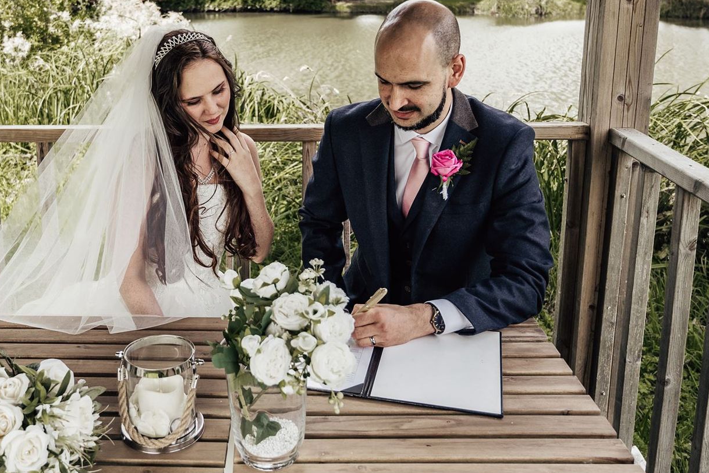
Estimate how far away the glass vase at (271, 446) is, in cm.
116.4
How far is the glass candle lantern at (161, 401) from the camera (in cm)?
121.2
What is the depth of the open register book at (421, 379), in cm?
143.2
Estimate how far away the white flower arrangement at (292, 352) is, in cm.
111.1
